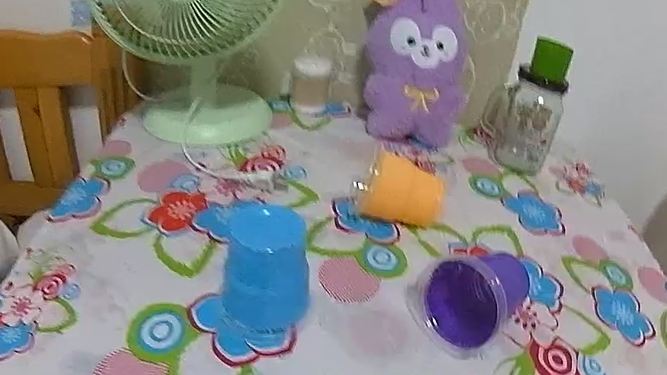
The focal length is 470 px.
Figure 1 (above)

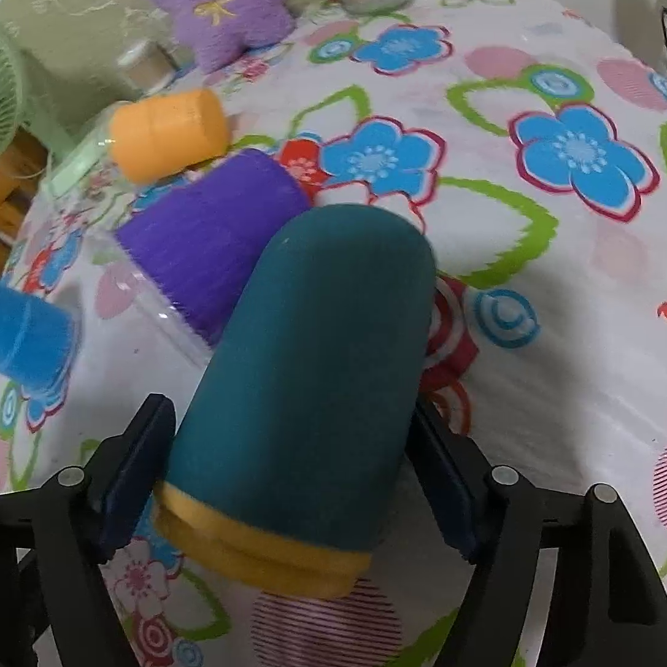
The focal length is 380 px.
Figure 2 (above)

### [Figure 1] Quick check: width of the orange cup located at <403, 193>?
From the image, the width of the orange cup located at <403, 193> is estimated at 83 mm.

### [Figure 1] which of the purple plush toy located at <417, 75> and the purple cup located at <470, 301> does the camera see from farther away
Between the purple cup located at <470, 301> and the purple plush toy located at <417, 75>, the one that lies farther from the camera is the purple plush toy.

